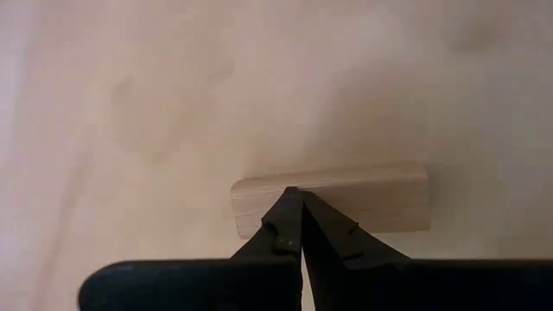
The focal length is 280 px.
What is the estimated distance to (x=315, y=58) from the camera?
98mm

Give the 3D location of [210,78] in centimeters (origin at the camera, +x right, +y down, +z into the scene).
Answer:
(-2.6, -3.1, 10.8)

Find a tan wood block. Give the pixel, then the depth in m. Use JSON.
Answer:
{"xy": [333, 198], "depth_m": 0.100}

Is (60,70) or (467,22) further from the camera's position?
(60,70)

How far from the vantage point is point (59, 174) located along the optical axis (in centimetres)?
13.4

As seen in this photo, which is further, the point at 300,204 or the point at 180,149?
the point at 180,149

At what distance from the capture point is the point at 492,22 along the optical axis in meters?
0.09

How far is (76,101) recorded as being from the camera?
0.402 ft

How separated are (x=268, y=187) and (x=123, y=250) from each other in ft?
0.28

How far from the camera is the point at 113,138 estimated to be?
0.403 ft

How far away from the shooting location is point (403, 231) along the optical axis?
0.319ft

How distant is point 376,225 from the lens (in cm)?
9.9

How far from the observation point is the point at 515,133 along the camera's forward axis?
90 mm

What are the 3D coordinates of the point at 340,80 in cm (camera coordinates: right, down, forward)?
(2.1, -2.7, 9.8)

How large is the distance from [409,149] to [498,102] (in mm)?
31

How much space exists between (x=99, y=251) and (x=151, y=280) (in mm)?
132

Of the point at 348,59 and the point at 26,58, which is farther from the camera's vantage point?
the point at 26,58
